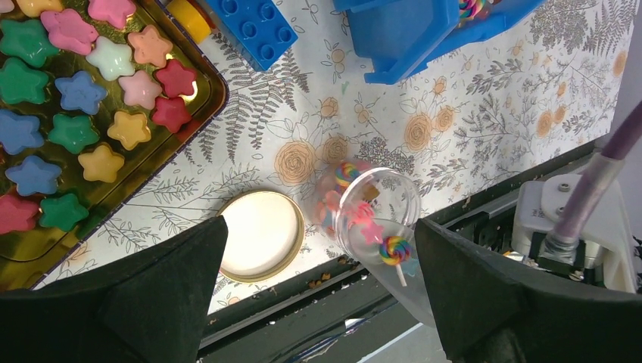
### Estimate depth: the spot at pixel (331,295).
356 millimeters

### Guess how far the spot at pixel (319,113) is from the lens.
286 millimeters

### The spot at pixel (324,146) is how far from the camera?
297 millimeters

